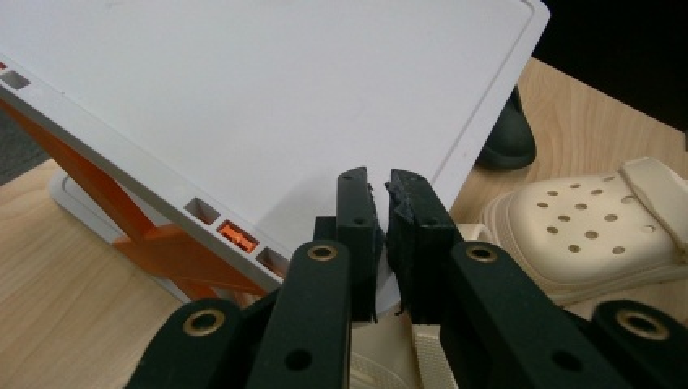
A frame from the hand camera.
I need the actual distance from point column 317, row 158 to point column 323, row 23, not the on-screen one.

approx 0.092 m

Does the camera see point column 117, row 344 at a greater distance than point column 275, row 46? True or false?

true

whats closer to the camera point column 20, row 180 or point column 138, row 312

Point column 138, row 312 is in front.

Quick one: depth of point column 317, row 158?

That's 0.118 m.

